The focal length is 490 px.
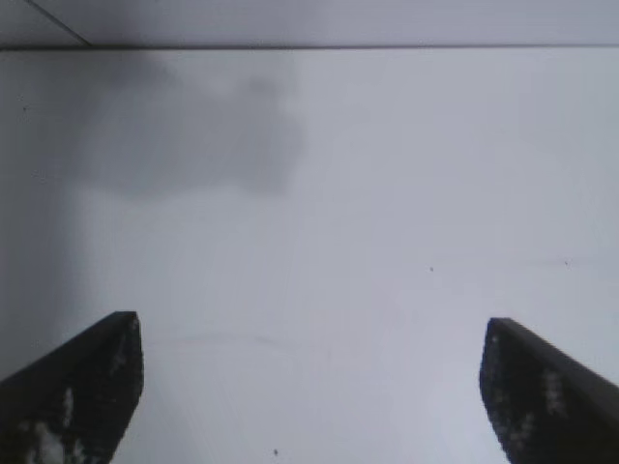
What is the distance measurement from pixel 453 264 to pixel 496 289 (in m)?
0.028

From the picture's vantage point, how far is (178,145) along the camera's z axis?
281mm

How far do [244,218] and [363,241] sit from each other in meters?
0.068

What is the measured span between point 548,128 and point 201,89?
0.196 meters

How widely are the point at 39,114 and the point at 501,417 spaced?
0.916 ft

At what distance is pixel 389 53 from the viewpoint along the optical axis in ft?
0.920

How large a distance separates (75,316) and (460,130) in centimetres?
23.9

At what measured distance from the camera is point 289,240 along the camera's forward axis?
0.279 metres

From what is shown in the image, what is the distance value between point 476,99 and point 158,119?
0.588ft

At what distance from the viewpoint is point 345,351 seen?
0.278 m

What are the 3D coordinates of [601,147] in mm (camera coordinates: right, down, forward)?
(161, -41, 279)

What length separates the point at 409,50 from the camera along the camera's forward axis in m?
0.281

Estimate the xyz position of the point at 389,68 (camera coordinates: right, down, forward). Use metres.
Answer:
(0.043, -0.087, 0.281)

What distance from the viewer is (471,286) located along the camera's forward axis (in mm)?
278

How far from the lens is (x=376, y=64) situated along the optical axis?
281 mm

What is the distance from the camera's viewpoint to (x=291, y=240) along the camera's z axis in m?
0.279

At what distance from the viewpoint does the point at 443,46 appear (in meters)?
0.283

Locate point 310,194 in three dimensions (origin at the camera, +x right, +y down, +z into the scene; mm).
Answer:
(-1, -15, 279)
